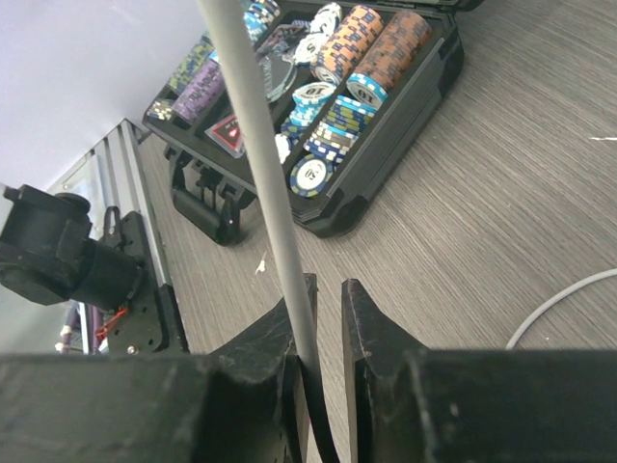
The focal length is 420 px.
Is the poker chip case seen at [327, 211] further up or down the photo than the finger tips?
up

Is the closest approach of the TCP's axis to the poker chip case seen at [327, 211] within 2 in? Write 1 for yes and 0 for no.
0

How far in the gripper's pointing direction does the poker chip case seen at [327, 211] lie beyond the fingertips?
roughly 0.136 m

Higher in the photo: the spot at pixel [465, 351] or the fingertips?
the fingertips

